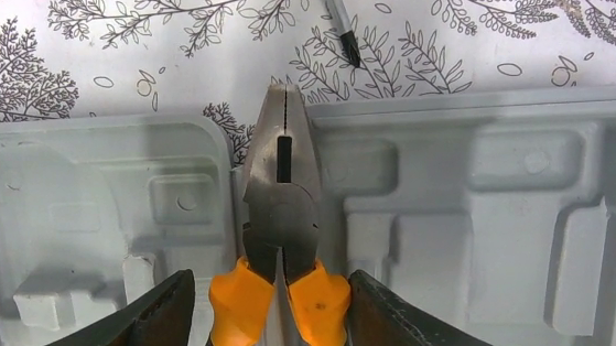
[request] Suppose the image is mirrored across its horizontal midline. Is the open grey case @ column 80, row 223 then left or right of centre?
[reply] Left
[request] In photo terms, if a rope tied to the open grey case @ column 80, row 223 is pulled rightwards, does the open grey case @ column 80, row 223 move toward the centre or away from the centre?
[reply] Toward the centre
